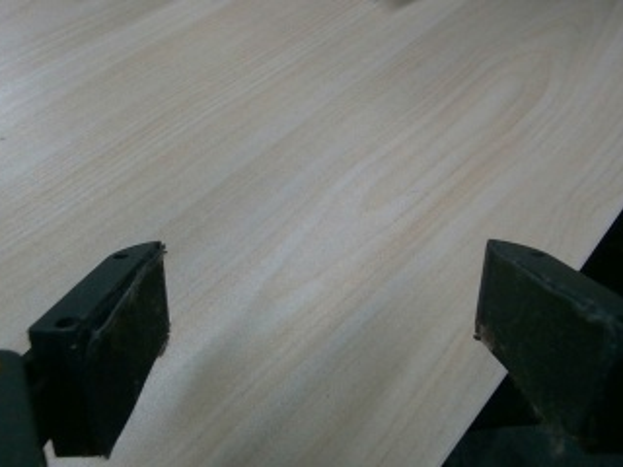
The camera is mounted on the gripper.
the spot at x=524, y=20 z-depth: 21.4 cm
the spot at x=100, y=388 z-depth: 6.6 cm
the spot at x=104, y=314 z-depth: 6.9 cm
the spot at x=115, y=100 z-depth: 16.9 cm
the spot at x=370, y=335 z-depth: 12.9 cm
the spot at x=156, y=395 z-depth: 11.5 cm
